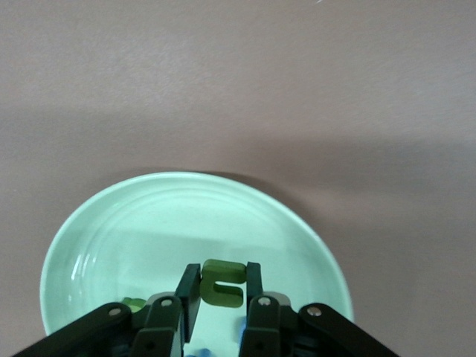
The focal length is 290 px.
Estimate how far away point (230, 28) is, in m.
0.167
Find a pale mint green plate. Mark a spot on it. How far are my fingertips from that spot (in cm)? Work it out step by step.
Where the fingertips would meet: at (222, 290), depth: about 16.4 cm
Pale mint green plate: at (128, 243), depth: about 19.4 cm
Forward = object depth - fingertip depth = 19.4 - 16.4 = 3.0 cm
Right of the fingertips: about -6.5 cm
Down from the fingertips: about -2.0 cm
Total distance = sqrt(forward^2 + right^2 + down^2) = sqrt(3.0^2 + (-6.5)^2 + (-2.0)^2) = 7.4 cm
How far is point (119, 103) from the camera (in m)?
0.182
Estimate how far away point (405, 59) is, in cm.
16.3
